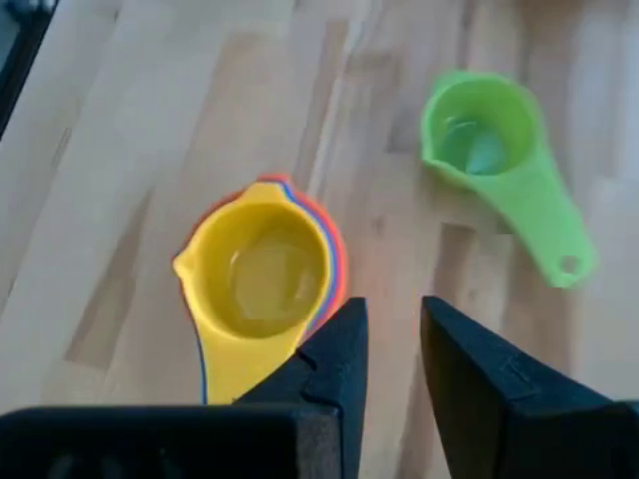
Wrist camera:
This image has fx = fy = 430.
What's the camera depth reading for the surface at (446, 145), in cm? The camera is 27.2 centimeters from the surface at (446, 145).
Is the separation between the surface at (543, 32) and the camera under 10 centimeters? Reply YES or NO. NO
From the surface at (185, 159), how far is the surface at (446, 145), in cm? About 17.5 centimeters.
